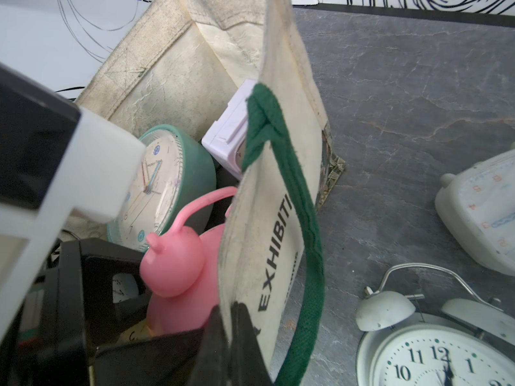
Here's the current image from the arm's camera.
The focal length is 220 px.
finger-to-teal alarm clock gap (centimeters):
11.9
